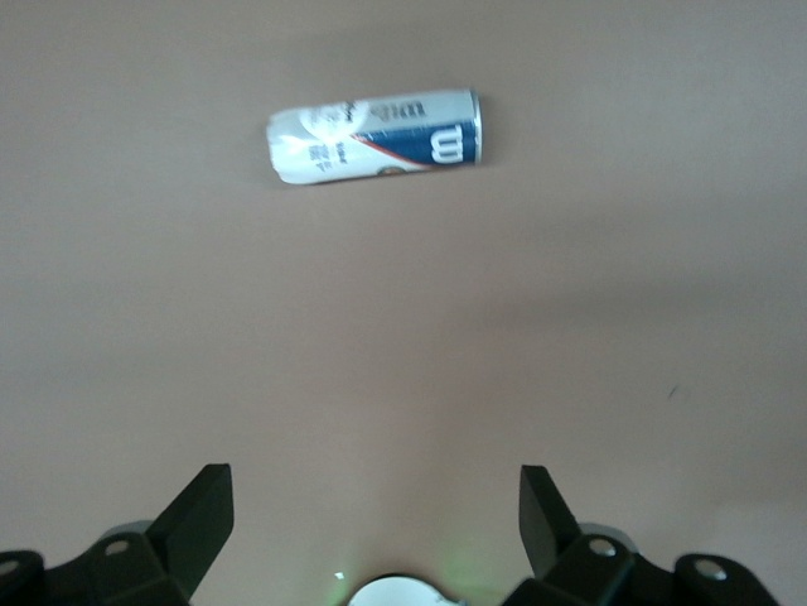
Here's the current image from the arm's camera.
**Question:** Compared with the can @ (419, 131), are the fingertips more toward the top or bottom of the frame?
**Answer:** The fingertips are closer to the bottom edge than the can @ (419, 131).

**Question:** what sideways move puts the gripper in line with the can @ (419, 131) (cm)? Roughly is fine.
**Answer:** The side offset from the fingertips to the can @ (419, 131) works out to 2 cm right.

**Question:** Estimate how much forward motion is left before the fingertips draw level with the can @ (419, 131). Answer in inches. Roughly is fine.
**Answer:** Along where the gripper points, the separation between its tips and the can @ (419, 131) is 13 in.

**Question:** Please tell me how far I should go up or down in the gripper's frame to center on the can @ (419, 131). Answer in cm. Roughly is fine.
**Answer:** For the arm to point straight at the can @ (419, 131), its up/down shift in the gripper frame is 21 cm up.

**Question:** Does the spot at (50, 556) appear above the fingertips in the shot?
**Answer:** No.

